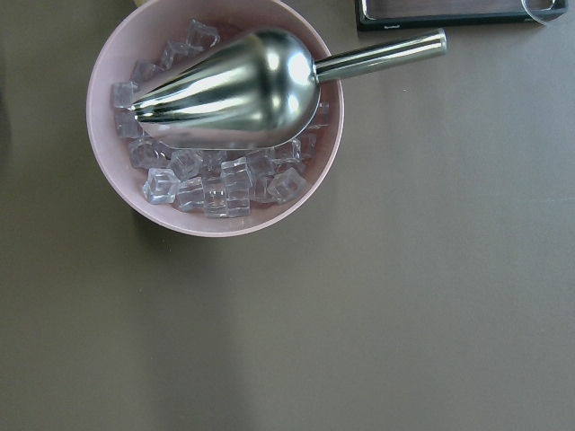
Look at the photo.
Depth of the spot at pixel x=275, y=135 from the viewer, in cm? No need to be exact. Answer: 33 cm.
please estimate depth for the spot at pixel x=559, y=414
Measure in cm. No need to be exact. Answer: 42 cm.
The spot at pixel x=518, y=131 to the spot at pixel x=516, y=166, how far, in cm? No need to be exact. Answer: 4 cm.
